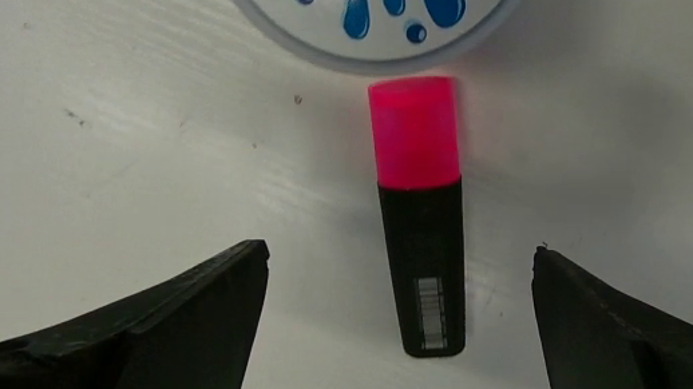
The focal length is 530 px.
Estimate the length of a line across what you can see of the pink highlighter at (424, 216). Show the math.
Real size ≈ 2.6 cm
Opposite edges: (383, 220), (462, 214)
Size in pixels = sqrt((462 - 383)^2 + (220 - 214)^2) = 79 px
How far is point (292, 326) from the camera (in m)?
0.210
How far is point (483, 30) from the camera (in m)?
0.098
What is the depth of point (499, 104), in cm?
17.3
